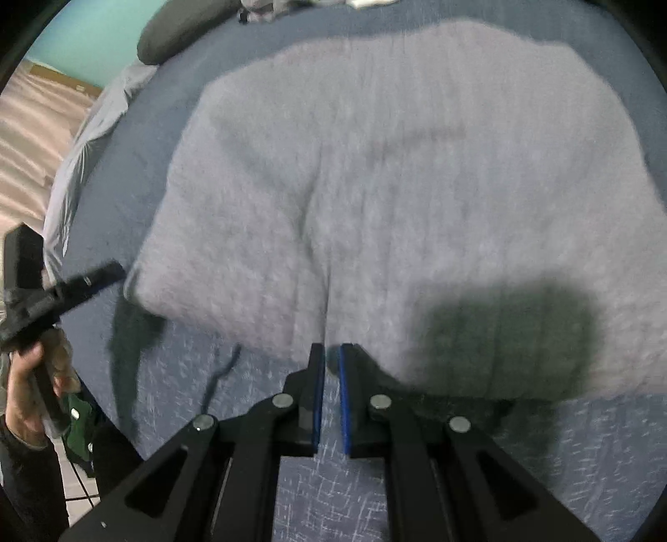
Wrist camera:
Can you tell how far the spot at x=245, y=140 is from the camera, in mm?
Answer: 177 mm
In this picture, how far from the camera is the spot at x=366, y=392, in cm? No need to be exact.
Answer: 9 cm
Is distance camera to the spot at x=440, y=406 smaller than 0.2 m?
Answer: yes
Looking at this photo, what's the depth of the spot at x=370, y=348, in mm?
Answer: 116 mm
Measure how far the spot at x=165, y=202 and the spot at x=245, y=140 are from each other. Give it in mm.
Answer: 104 mm
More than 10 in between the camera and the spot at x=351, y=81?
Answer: no
